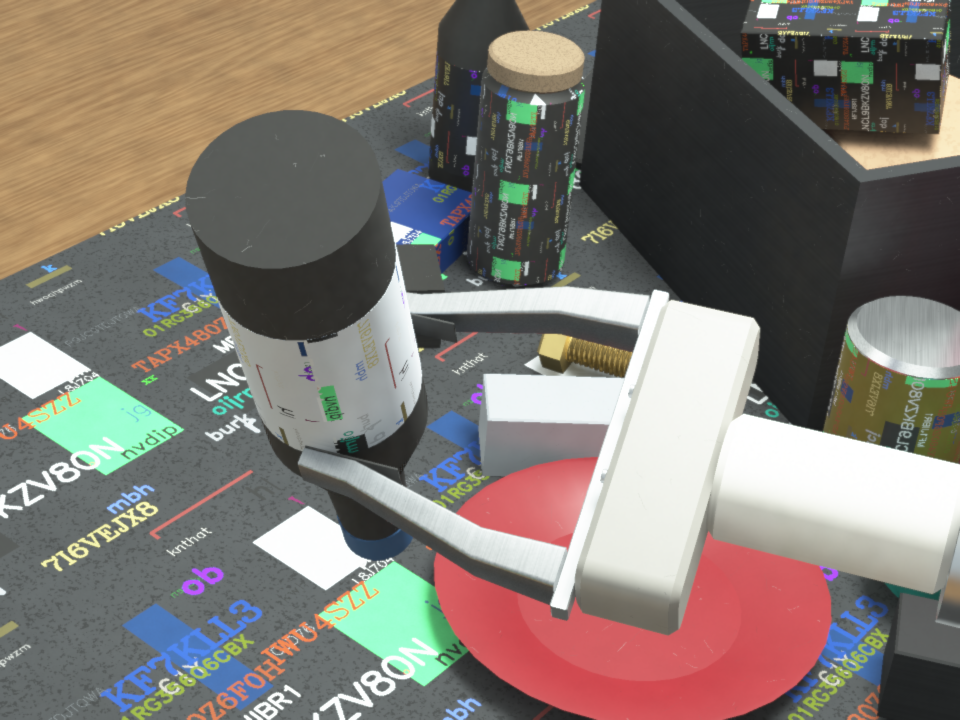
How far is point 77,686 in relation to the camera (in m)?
0.890

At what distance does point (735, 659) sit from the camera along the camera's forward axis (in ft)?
3.047

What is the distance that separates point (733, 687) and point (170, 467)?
1.078ft

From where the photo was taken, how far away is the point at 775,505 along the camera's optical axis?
617 mm

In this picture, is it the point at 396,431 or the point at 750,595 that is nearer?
the point at 396,431

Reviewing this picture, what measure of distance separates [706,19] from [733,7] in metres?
0.021

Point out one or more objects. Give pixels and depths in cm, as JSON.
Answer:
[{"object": "block", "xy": [542, 419], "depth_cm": 102.1}, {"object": "jar", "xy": [525, 158], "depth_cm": 114.0}]

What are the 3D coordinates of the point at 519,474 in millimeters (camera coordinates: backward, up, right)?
(-1017, -61, 21)

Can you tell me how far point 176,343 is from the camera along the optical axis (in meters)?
1.122

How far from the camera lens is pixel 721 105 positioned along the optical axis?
111.4 centimetres

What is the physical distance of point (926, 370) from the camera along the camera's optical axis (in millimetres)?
966

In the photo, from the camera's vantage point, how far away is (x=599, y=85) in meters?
1.257

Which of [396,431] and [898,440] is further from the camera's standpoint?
[898,440]

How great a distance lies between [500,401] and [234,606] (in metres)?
0.189

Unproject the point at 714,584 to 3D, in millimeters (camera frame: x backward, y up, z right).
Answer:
(-977, -116, 121)

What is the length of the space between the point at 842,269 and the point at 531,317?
0.394 meters

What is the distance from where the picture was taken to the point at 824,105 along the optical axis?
46.69 inches

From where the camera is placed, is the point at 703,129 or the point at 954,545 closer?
the point at 954,545
